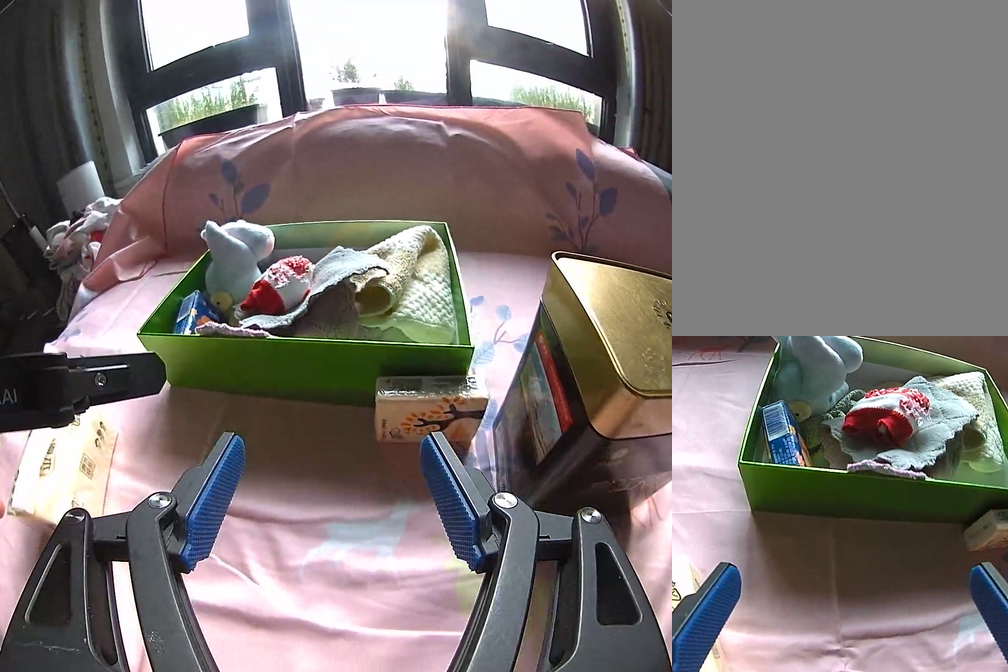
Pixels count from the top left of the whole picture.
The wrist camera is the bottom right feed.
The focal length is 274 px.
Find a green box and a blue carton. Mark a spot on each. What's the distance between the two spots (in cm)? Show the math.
Green box: at (857, 499), depth ≈ 21.4 cm
Blue carton: at (782, 432), depth ≈ 20.9 cm
Offset in the image plane ≈ 8.0 cm
Depth offset = 21.4 - 20.9 = 0.5 cm
Straight-line distance = √(offset in the image plane² + depth offset²) = √(8.0² + 0.5²) = 8.0 cm
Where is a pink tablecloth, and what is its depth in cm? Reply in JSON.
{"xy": [840, 597], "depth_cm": 20.5}
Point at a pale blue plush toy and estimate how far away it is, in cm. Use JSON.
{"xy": [817, 369], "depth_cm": 22.9}
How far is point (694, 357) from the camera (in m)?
0.315
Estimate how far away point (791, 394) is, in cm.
24.2
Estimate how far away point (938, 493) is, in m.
0.209
